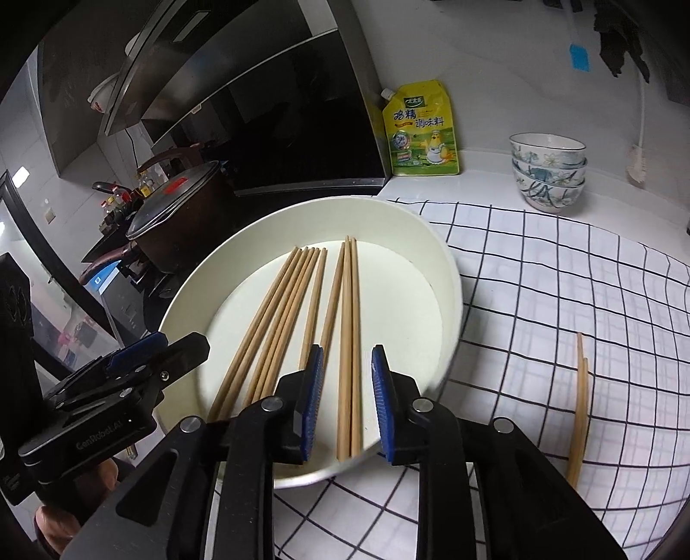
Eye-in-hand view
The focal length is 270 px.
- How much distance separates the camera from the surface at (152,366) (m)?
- 0.11 m.
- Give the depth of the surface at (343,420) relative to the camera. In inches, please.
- 7 in.
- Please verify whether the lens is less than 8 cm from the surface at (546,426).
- No.
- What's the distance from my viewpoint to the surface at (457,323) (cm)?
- 15 cm.
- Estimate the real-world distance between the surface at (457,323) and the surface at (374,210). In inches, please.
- 6 in.
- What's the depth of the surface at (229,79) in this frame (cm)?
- 39 cm.
